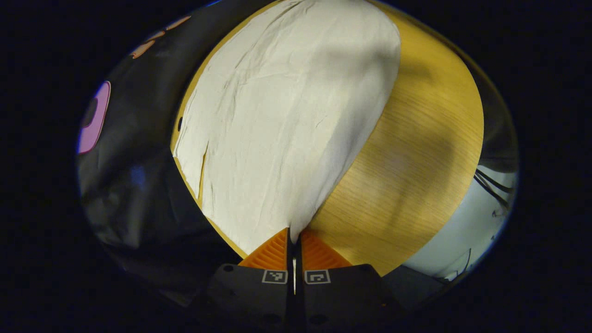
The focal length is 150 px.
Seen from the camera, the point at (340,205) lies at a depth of 12 centimetres.
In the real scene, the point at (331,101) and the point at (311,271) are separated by 14 centimetres, point to point.
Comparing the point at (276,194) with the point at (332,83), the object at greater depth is the point at (276,194).
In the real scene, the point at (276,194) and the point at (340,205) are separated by 7 centimetres, point to point.
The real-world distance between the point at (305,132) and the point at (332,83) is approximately 6 centimetres.
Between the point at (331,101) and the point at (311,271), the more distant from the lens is the point at (331,101).
